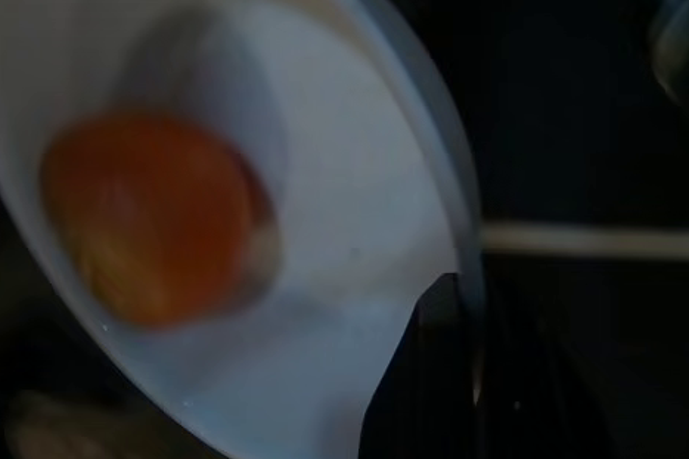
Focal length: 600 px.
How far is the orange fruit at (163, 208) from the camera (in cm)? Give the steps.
Physical size ≈ 4.7 cm
Edge pixels: (71, 259), (245, 164)
Apparent size = √((245 - 71)² + (259 - 164)²) = 198 px
Distance from the camera = focal length × physical size / apparent size = 600 × 4.7 / 198 = 14.2 cm
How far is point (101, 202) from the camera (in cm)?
14.0
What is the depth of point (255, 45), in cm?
13.4
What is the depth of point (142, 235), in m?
0.141
